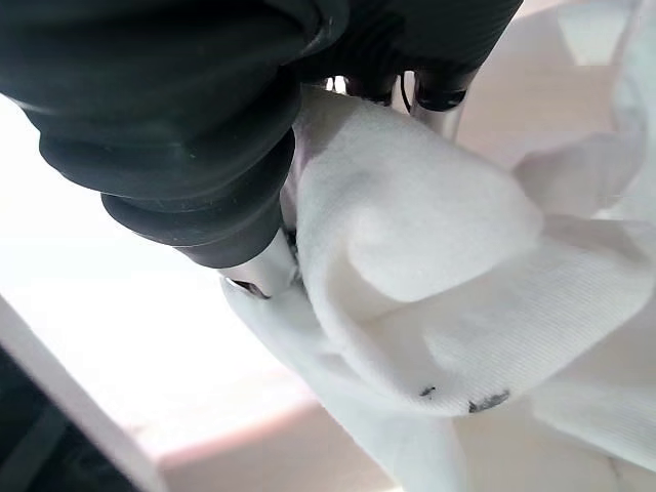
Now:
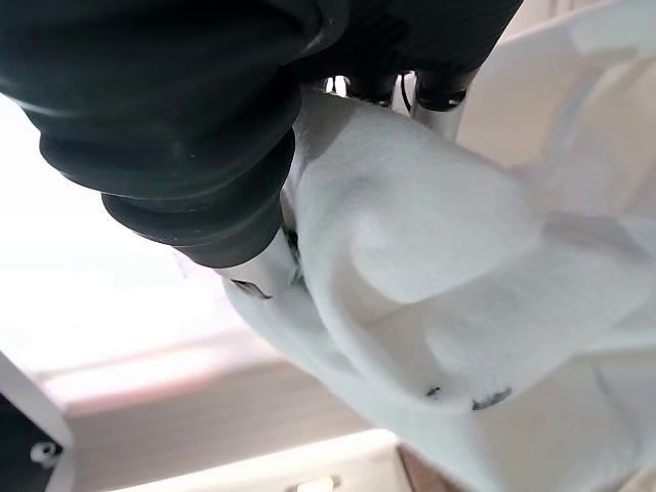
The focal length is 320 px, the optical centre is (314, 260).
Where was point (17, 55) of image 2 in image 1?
on the gripper
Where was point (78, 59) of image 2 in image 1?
on the gripper
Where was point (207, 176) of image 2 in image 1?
on the gripper
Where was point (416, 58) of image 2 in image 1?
on the gripper
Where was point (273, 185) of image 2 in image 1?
on the gripper
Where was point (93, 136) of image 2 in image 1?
on the gripper
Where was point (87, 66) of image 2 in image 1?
on the gripper
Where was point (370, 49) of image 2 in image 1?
on the gripper
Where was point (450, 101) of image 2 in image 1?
on the gripper
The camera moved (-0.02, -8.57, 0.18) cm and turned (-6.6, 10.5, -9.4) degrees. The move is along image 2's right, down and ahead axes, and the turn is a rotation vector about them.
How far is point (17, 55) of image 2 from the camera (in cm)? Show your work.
Match in image 1: it moves with the camera, so can't triangulate
Depth by eye ≈ 3.9 cm
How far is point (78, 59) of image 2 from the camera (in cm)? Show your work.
Match in image 1: it moves with the camera, so can't triangulate
Depth by eye ≈ 3.8 cm
